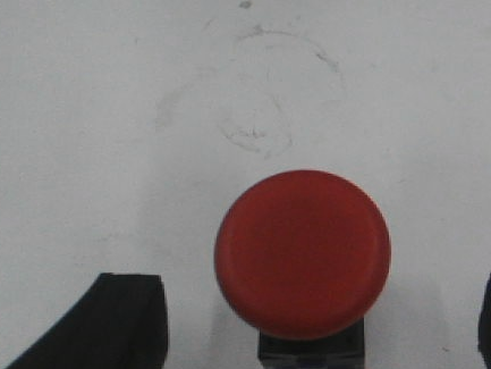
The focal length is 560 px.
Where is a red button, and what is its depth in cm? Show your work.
Pixel: (303, 246)
Edge pixels: (216, 254), (389, 254)
Size in pixels = 389 - 216 = 173 px
Real size ≈ 3.8 cm
Depth = focal length · real size / size in pixels = 560 · 3.8 / 173 = 12.3 cm
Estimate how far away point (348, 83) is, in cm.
23.6
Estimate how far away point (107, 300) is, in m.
0.10
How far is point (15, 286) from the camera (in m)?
0.20
